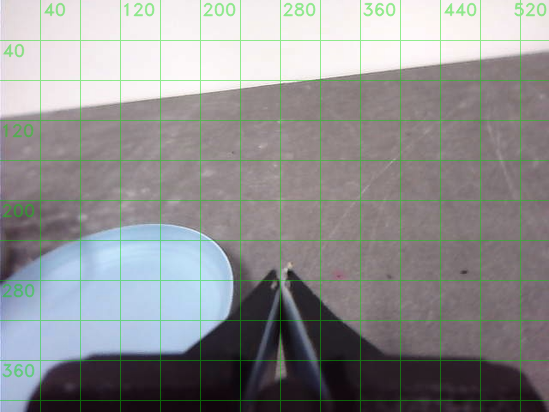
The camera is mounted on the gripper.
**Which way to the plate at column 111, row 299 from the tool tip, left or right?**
Left

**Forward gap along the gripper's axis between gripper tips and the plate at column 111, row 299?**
About 14.9 cm

